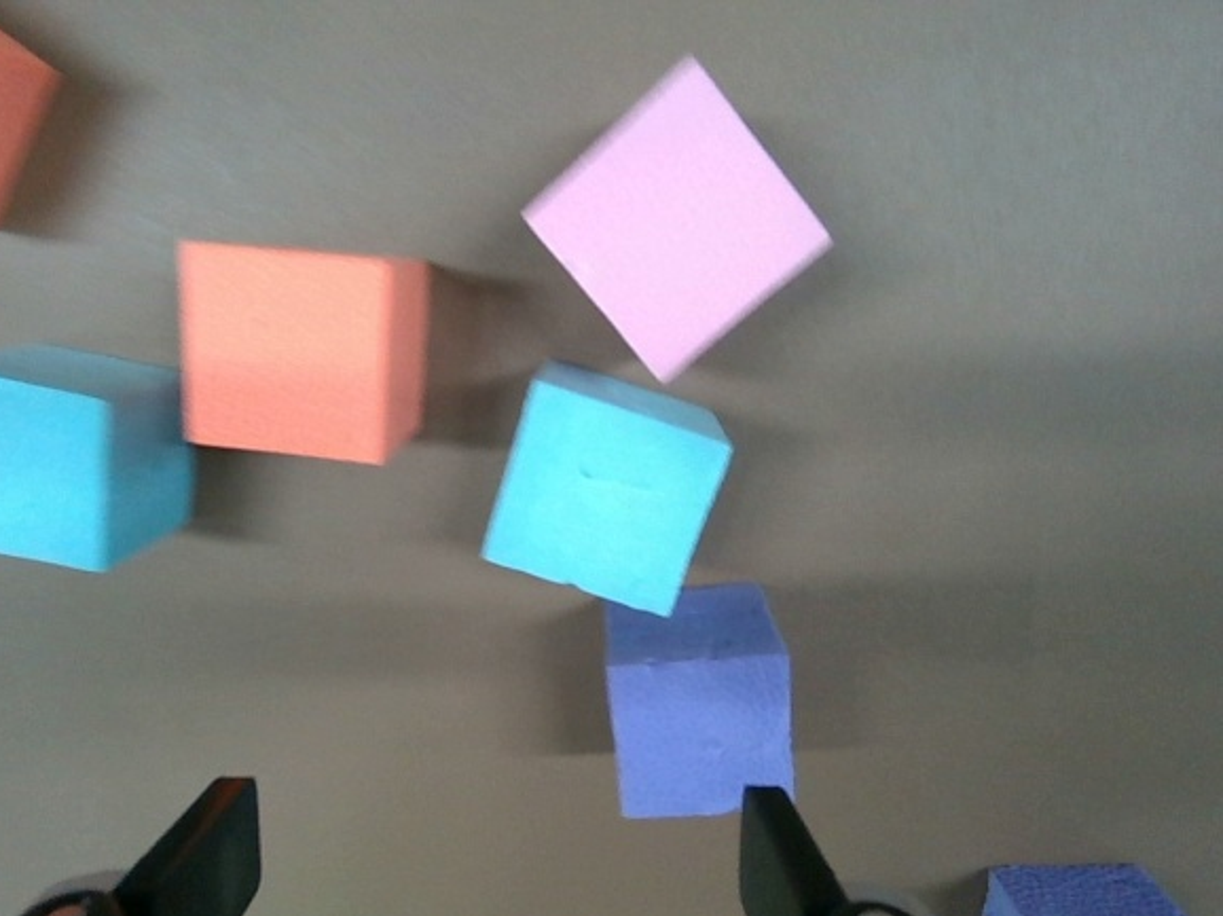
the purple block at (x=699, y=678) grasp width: 0.06 m
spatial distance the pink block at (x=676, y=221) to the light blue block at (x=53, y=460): 0.20 m
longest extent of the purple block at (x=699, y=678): 0.08 m
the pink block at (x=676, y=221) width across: 0.06 m
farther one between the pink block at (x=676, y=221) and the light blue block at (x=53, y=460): The light blue block
